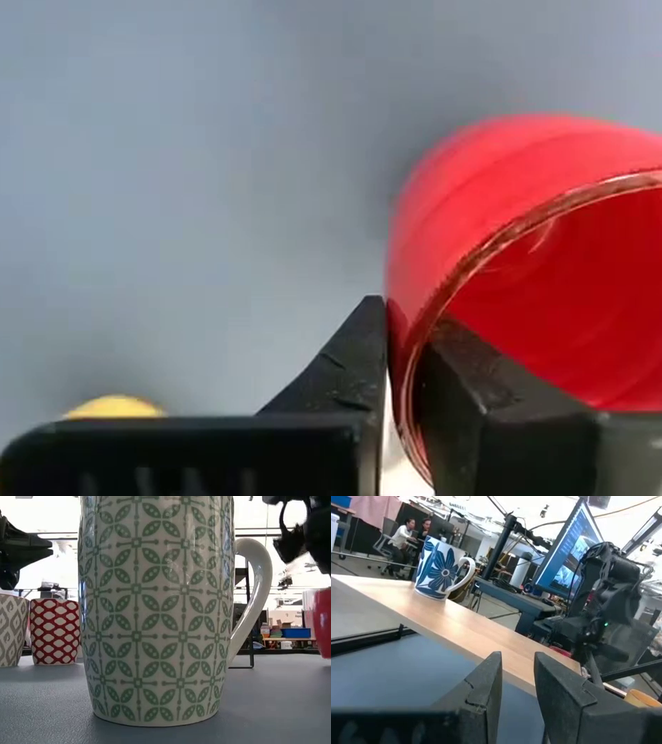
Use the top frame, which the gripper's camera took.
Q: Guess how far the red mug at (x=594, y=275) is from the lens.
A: 0.141 metres
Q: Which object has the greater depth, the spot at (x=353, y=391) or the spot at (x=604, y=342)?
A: the spot at (x=604, y=342)
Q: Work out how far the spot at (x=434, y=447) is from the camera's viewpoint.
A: 0.080 metres
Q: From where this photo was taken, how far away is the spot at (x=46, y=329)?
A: 0.231 metres
